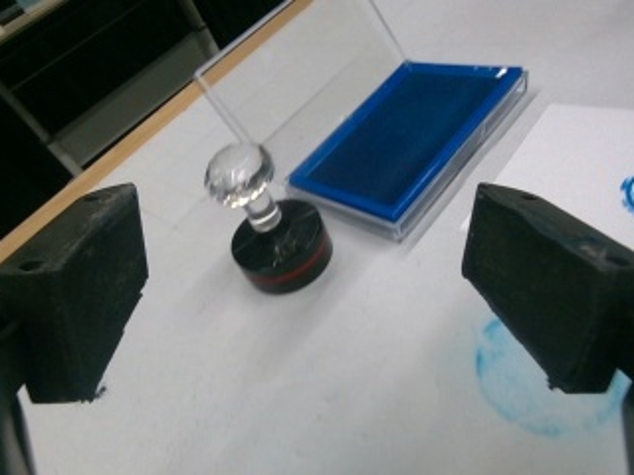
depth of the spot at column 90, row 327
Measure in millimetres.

74 mm.

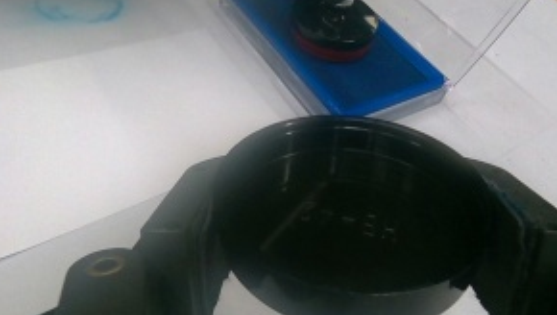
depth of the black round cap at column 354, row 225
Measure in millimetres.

82 mm.

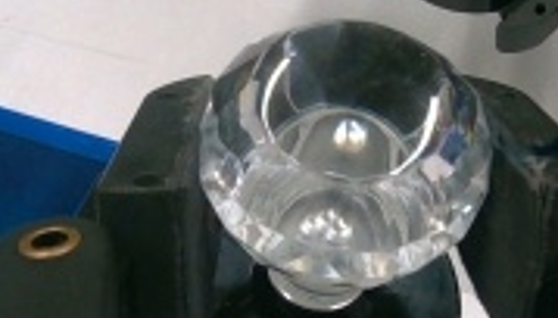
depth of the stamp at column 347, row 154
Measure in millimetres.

72 mm.

